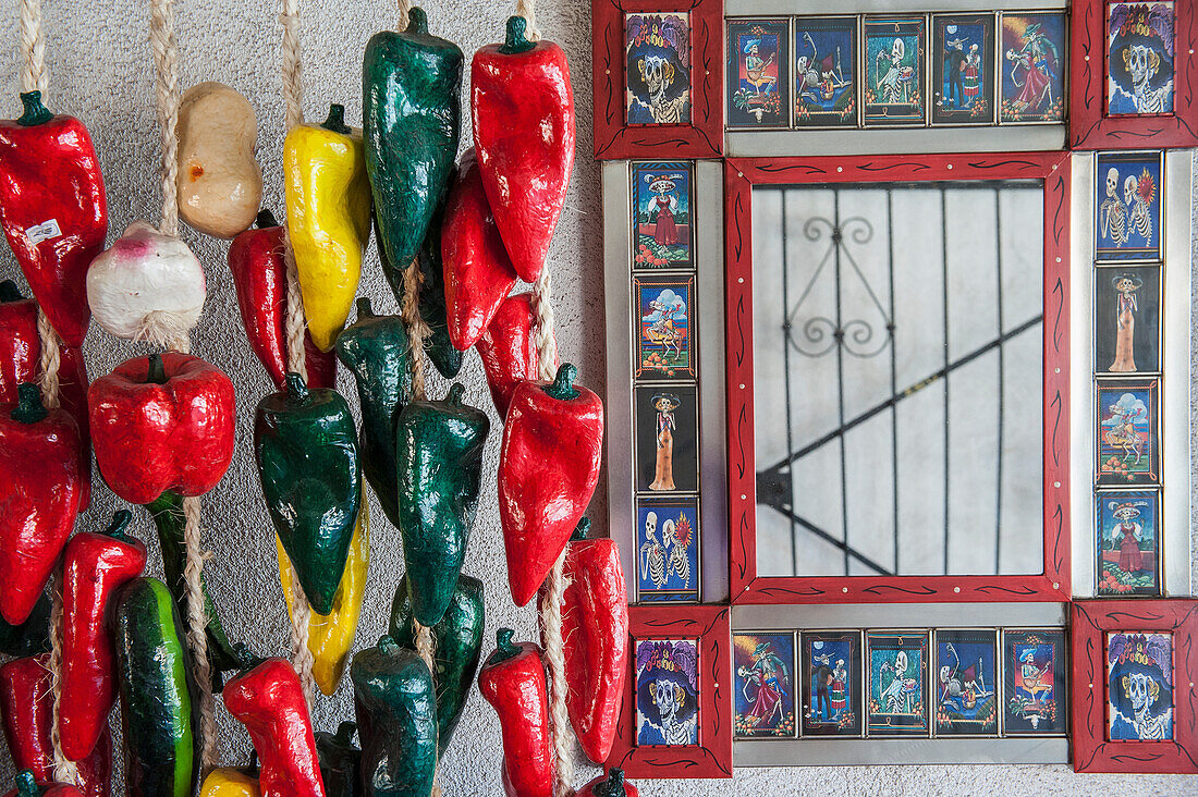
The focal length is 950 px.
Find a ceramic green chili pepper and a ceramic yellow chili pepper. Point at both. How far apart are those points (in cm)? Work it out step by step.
Ceramic green chili pepper: at (309, 482), depth ~ 48.6 cm
Ceramic yellow chili pepper: at (326, 219), depth ~ 48.4 cm
Difference across the image ~ 13.4 cm
Depth difference = 48.6 - 48.4 = 0.2 cm
Distance = sqrt(difference across the image**2 + depth difference**2) = sqrt(13.4**2 + 0.2**2) = 13.4 cm
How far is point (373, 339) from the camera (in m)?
0.482
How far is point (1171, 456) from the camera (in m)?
0.665
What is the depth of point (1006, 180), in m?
0.657
